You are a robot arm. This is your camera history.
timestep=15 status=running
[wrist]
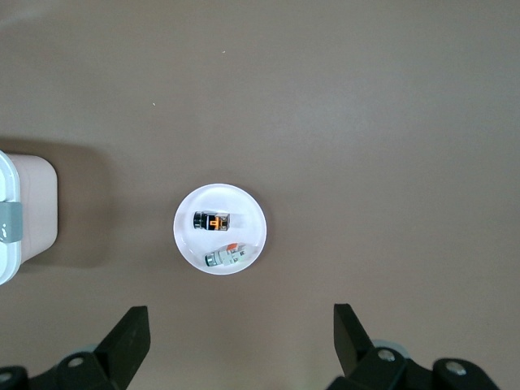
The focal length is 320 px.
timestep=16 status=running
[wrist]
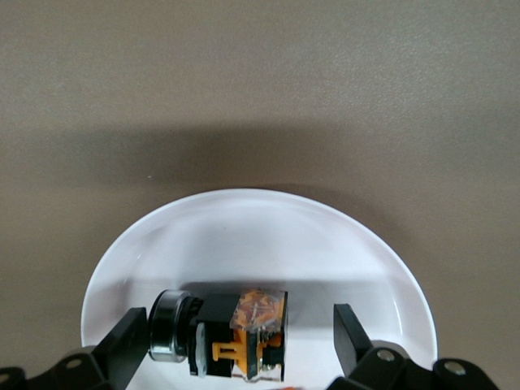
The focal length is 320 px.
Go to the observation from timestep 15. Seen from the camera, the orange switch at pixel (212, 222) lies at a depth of 0.60m.
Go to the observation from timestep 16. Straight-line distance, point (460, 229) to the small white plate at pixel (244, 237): 0.11m.
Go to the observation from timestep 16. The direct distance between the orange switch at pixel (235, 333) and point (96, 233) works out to 0.10m.
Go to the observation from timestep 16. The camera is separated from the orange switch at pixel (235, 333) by 0.14m.
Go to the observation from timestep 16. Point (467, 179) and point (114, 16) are 0.19m apart.
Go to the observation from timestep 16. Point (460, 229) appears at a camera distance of 0.16m.
